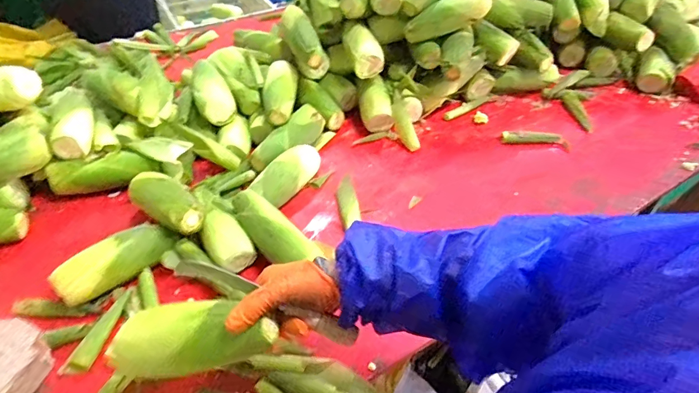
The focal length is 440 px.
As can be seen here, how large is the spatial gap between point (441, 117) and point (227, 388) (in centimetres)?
77.2

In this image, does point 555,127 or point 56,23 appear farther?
point 56,23

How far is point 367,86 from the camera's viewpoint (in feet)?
3.42

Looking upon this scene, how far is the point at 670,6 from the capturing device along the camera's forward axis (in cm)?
118.3

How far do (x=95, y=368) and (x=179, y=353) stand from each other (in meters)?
0.23

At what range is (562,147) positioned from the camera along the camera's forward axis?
0.99 m

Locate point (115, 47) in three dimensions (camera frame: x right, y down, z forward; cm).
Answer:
(-65.0, -41.2, 120.6)

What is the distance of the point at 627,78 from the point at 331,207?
855mm

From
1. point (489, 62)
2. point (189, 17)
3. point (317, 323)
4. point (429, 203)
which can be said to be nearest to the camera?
point (317, 323)

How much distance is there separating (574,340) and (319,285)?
0.781ft

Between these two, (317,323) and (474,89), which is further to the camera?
(474,89)

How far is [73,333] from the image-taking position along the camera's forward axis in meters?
0.60

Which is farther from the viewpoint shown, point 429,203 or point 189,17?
point 189,17

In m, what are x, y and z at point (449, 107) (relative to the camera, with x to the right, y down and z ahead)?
(0.241, -0.215, 1.070)

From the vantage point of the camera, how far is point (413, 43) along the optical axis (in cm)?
102.5

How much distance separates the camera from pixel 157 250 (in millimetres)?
691

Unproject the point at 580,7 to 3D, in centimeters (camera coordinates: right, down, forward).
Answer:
(57.8, -47.4, 111.7)

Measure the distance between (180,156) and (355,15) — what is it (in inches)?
19.79

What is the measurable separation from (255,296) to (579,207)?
2.253 ft

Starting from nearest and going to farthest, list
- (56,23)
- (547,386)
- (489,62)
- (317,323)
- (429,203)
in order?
1. (547,386)
2. (317,323)
3. (429,203)
4. (489,62)
5. (56,23)

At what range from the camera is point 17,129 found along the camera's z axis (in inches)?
29.77

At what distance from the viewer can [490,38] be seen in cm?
110.2

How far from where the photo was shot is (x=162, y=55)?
1228 millimetres
